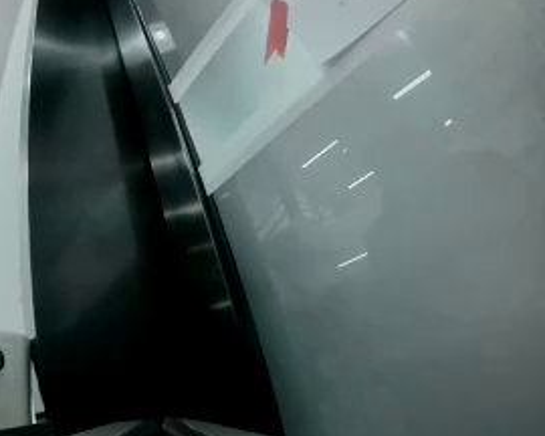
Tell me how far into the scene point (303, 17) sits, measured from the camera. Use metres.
0.364m.
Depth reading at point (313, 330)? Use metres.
0.318m.
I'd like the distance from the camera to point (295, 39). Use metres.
0.369m.
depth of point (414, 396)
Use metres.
0.249m.
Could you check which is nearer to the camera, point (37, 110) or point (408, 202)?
Point (408, 202).
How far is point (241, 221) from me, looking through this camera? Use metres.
0.395m.
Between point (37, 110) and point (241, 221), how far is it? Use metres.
0.374m.
